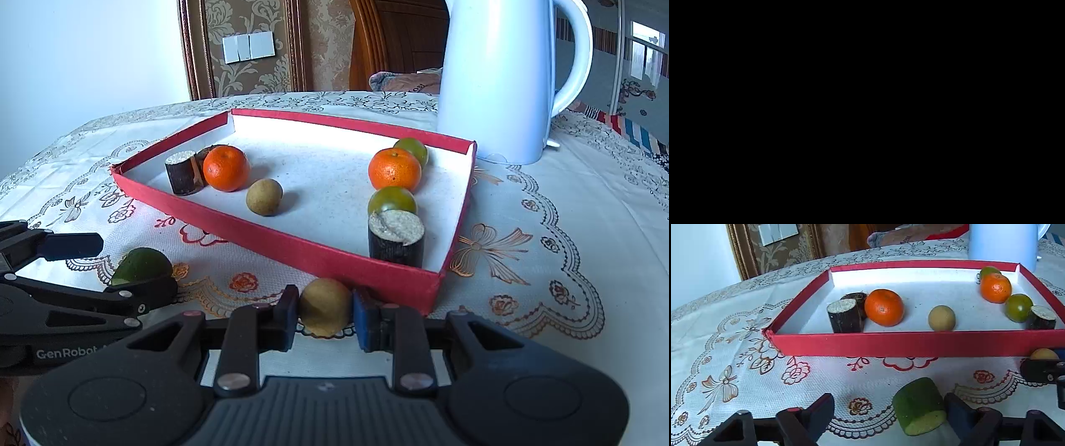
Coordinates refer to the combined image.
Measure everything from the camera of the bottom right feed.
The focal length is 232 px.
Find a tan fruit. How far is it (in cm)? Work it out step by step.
Location: (941, 318)
Edge pixels: (927, 318), (955, 318)
Span in pixels = 955 − 927 = 28 px
Real span ≈ 2.8 cm
Depth = focal length × real span ÷ span in pixels = 232 × 2.8 ÷ 28 = 23.2 cm
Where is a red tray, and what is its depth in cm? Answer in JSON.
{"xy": [922, 344], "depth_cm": 19.9}
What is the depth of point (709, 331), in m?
0.317
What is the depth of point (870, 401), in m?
0.179
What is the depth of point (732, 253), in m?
0.674
